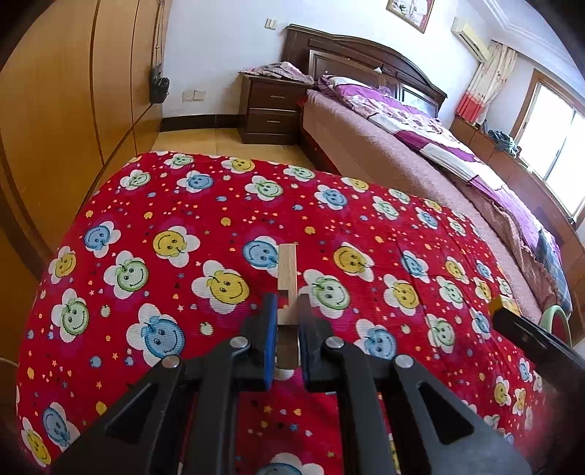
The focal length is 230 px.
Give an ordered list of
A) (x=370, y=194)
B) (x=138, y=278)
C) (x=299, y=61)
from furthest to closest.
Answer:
(x=299, y=61) → (x=370, y=194) → (x=138, y=278)

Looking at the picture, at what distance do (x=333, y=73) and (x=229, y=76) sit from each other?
817 millimetres

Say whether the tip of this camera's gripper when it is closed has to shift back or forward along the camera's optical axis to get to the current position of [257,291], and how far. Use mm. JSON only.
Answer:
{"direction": "forward", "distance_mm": 19}

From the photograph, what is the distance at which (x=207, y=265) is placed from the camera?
15.3cm

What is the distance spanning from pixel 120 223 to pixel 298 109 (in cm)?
157.6

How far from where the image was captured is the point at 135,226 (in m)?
0.160

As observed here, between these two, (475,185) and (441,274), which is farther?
(475,185)

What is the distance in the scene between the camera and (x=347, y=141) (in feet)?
3.423

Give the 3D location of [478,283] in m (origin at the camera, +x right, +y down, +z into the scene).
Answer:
(0.233, 0.052, 0.201)

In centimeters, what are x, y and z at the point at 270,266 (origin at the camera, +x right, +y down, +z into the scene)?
(-1.5, 1.8, 16.6)

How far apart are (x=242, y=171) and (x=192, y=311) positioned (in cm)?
16.7

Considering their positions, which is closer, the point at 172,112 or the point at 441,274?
the point at 441,274

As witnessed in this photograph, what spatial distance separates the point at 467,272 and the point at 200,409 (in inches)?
11.63

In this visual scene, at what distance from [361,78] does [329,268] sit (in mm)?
2043

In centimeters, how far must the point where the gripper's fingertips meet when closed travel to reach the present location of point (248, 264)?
4.8

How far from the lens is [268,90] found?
1.251 meters

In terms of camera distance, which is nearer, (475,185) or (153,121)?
(475,185)

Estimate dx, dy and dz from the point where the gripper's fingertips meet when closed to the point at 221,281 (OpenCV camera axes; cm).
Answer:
(-4.7, -0.8, 1.7)

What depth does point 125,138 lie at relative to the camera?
2.257ft

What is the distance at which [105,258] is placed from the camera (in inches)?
5.20

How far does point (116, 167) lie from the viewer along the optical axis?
62.4 centimetres

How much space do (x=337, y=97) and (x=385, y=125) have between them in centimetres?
45.8

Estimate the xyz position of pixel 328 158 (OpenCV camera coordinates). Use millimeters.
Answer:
(226, -489, 1249)

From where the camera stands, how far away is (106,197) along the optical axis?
0.172m

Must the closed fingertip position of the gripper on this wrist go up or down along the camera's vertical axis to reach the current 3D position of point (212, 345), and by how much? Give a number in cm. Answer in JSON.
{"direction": "down", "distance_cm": 2.7}

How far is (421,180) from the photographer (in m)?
0.709

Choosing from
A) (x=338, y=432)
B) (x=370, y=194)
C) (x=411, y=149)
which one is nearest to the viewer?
(x=338, y=432)
